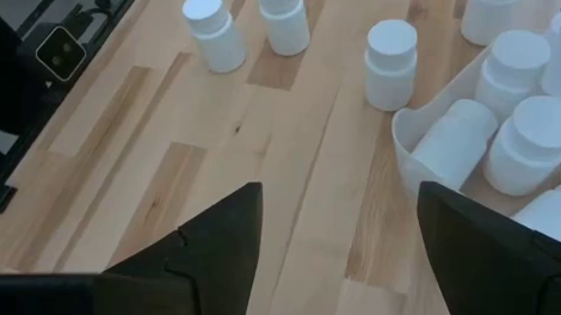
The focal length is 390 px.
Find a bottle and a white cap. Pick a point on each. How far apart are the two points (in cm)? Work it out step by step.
Bottle: pixel (216, 36), depth ≈ 34.1 cm
White cap: pixel (205, 14), depth ≈ 32.5 cm
Difference in the image plane ≈ 1.5 cm
Depth difference = 34.1 − 32.5 = 1.6 cm
Distance = √(difference in the image plane² + depth difference²) = √(1.5² + 1.6²) = 2.2 cm
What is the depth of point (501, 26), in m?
0.334
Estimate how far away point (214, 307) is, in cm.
6.8
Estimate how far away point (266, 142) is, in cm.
33.2
